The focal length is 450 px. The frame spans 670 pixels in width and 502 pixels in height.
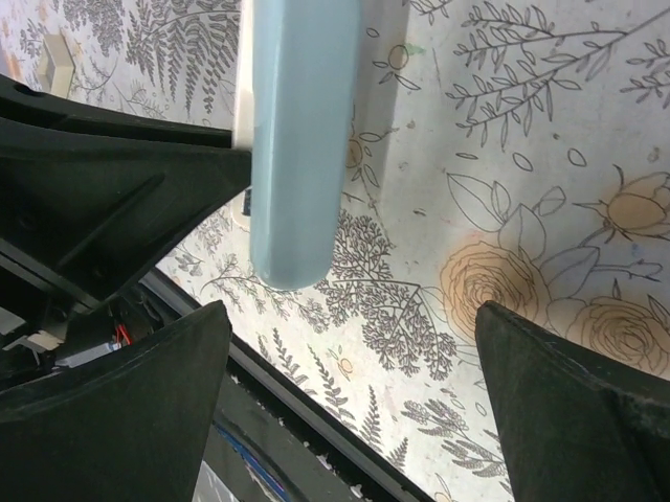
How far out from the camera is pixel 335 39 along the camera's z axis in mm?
129

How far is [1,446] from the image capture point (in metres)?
0.056

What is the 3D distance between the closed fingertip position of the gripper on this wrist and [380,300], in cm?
4.6

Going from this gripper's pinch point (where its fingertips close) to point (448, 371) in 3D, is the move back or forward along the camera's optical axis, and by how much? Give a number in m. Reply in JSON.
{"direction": "forward", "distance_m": 0.027}

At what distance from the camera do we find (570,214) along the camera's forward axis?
5.05 inches

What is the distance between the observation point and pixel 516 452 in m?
0.109

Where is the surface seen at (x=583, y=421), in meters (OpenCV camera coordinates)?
(0.044, 0.030, 0.077)

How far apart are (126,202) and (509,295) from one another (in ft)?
0.452

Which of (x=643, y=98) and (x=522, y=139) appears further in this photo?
(x=522, y=139)

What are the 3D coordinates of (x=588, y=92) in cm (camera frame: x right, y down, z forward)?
(6.7, -4.2, 11.7)

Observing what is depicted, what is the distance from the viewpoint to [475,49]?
0.136 meters

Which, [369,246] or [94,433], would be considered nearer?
[94,433]

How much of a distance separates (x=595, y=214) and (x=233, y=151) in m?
0.123

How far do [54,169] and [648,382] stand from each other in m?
0.173

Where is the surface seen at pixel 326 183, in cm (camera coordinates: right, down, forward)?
(-0.3, -2.2, 14.9)

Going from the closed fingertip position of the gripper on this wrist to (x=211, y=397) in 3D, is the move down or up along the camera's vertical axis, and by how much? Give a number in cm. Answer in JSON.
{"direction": "down", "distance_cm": 2.2}

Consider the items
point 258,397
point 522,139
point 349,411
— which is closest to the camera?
point 522,139

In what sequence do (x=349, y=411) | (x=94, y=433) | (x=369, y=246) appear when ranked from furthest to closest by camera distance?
(x=349, y=411), (x=369, y=246), (x=94, y=433)

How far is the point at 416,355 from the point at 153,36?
23.8 cm

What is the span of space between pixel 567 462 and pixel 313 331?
0.528 ft

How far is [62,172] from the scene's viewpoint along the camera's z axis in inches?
6.02

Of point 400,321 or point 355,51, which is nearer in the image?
point 355,51

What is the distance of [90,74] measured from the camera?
0.357 metres

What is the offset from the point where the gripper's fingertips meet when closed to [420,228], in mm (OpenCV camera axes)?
(26, -28, 19)

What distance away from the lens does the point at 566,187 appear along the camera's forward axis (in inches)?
5.00

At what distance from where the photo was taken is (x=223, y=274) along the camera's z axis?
286 mm

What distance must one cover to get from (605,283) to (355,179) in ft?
0.326
